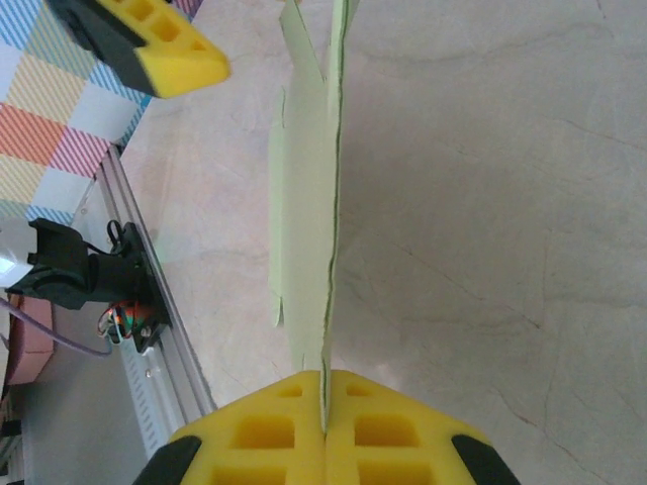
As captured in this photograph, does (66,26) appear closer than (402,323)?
Yes

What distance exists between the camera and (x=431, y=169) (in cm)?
29.4

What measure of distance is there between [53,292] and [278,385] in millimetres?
463

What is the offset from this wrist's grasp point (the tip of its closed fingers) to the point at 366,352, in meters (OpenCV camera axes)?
(0.035, 0.047, 0.208)

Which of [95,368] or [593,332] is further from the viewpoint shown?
[95,368]

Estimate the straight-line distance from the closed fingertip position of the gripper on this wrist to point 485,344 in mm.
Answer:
188

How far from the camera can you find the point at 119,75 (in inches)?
7.81

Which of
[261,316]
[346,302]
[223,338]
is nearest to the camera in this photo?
[346,302]

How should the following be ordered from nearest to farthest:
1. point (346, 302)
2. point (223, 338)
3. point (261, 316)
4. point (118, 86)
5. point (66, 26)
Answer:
point (66, 26), point (346, 302), point (261, 316), point (223, 338), point (118, 86)

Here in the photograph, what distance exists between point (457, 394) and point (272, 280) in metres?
0.194

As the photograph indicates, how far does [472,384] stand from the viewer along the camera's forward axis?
248 mm

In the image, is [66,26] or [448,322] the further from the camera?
[448,322]

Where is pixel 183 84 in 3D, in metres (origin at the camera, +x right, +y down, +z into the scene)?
(-0.065, -0.076, 0.189)

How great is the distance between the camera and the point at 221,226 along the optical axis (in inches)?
17.73

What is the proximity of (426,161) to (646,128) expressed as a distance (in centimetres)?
12.9

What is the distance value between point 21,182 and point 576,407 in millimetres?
836

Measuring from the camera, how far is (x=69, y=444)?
60.5 cm

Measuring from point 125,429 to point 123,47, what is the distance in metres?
0.491

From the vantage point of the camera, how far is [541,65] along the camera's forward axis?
0.256 m

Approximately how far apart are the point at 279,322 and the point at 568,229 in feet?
0.790

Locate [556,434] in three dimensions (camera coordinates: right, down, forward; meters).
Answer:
(0.130, 0.105, 0.215)

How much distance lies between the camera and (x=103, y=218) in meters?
0.679

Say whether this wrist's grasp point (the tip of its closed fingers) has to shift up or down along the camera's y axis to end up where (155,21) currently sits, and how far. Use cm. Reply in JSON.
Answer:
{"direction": "up", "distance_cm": 13.2}

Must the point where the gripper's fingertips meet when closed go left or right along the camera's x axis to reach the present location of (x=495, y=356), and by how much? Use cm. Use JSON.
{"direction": "right", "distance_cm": 10.7}

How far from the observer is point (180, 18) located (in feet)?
0.574

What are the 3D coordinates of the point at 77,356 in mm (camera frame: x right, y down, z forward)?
(-396, 184, 646)

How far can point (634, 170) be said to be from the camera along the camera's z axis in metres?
0.215
